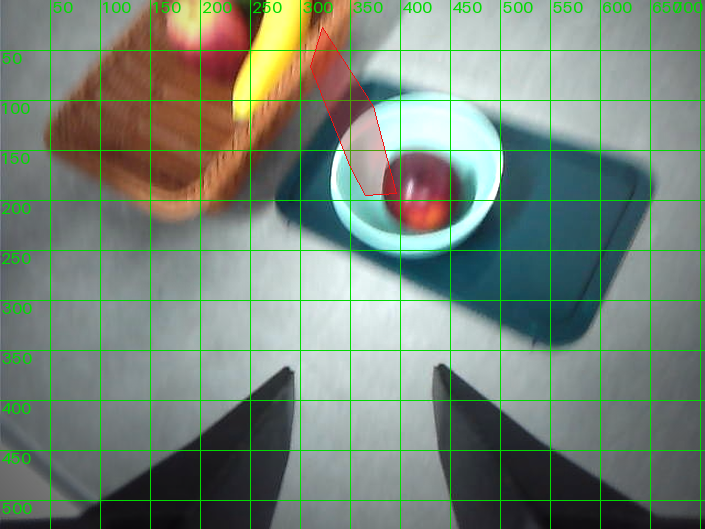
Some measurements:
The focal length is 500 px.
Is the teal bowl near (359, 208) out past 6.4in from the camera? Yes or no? Yes
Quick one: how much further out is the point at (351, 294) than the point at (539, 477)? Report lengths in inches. 12.3in
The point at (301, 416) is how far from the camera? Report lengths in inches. 14.1in
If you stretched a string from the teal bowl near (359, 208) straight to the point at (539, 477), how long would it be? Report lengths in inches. 12.4in
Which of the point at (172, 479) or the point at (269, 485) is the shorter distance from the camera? The point at (172, 479)
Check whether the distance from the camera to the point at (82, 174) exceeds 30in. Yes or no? No
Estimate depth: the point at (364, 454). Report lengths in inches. 13.4in
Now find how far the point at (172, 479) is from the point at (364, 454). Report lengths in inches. 11.2in
